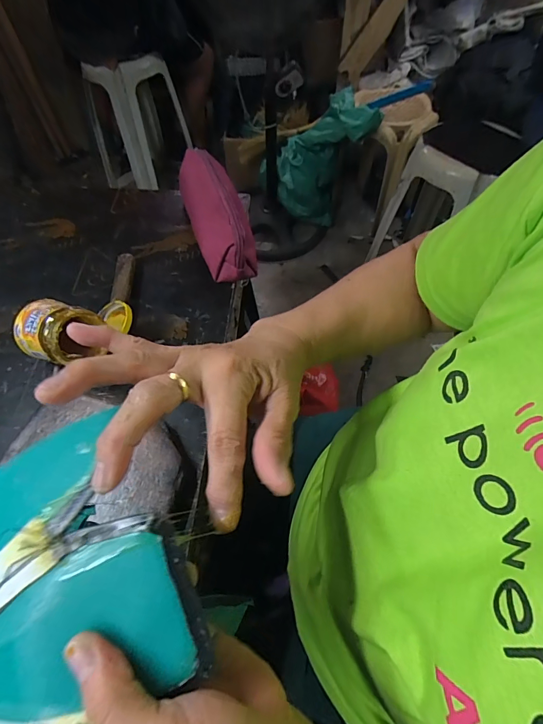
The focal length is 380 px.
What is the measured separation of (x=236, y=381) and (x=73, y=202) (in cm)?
53.2

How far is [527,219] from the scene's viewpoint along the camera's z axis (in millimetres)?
198

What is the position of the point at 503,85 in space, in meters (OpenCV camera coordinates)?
(0.704, -0.840, 1.146)

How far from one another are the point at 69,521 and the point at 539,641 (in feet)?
0.699

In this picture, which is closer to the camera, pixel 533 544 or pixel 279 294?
pixel 533 544

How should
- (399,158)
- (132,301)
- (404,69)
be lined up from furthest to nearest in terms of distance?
(404,69)
(399,158)
(132,301)

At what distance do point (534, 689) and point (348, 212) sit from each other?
1772 millimetres

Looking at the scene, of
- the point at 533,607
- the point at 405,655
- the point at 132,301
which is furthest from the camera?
the point at 132,301

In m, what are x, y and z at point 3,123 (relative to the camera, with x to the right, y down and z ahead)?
(-1.255, -1.117, 1.771)

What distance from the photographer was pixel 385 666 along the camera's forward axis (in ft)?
0.770

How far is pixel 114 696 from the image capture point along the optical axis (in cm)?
15.5

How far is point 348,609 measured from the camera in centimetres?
27.1

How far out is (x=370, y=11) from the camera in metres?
1.355

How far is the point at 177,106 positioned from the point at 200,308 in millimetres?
1598

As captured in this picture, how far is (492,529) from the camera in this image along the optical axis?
0.192 meters

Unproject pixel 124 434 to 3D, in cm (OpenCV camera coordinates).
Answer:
(-6.9, 3.4, 17.8)

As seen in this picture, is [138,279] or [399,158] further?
[399,158]

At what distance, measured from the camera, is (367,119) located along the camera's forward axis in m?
1.146

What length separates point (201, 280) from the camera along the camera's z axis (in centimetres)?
49.4

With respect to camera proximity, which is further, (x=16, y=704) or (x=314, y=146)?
(x=314, y=146)

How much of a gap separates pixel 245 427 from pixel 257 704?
0.440 feet

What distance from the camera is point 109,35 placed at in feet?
4.704

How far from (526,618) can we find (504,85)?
58.78 inches
